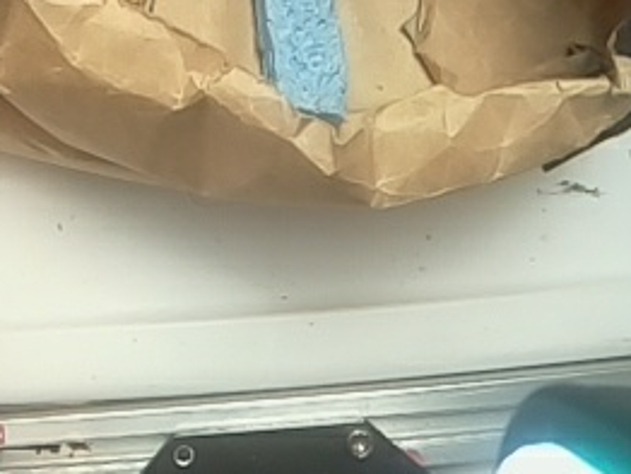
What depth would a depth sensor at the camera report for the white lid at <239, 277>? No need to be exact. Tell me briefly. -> Roughly 0.28 metres.
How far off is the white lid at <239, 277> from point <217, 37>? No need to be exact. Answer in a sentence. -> My estimate is 0.09 metres.
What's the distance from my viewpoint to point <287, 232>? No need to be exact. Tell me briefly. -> Approximately 0.28 metres.
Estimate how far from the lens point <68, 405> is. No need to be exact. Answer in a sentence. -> It's roughly 0.27 metres from the lens.
